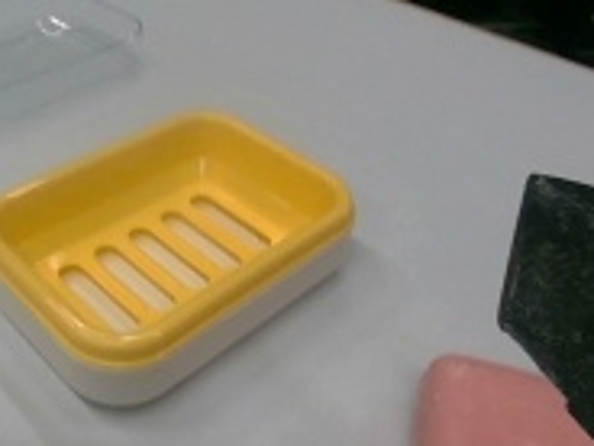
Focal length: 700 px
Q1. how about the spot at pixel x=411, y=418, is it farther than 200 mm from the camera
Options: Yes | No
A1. Yes

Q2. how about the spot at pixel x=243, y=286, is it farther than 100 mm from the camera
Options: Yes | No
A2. Yes

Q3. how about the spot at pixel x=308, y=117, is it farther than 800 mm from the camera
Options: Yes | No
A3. No

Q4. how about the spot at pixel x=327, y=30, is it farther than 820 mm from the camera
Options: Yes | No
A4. No

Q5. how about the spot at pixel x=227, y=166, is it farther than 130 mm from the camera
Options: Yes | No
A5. Yes

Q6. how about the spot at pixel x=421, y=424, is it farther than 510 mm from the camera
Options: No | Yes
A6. No

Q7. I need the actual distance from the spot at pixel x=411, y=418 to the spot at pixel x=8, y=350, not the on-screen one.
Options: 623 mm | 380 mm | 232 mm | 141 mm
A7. 141 mm

